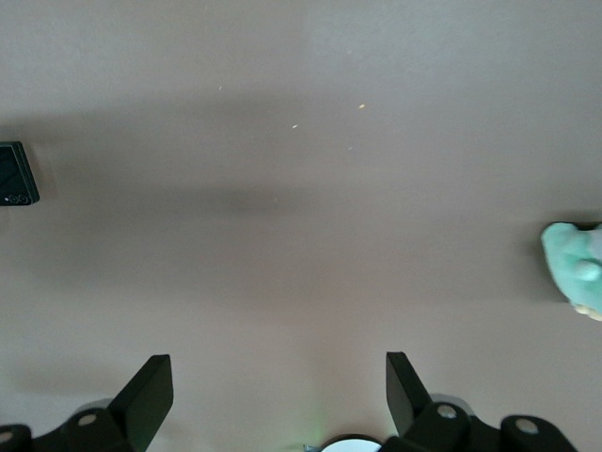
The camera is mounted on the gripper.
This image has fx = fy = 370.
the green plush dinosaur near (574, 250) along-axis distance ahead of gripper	10.0 inches
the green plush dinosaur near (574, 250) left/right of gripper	right
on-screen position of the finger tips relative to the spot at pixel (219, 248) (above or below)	below
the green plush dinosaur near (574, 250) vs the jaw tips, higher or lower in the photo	higher
